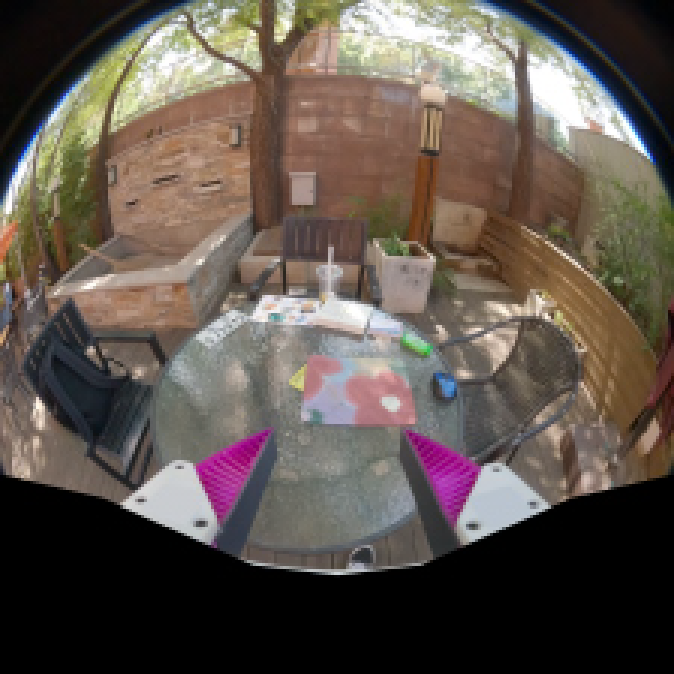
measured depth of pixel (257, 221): 305 cm
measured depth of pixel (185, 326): 185 cm
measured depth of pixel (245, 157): 254 cm
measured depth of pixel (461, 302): 237 cm
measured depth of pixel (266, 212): 295 cm
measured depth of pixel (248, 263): 232 cm
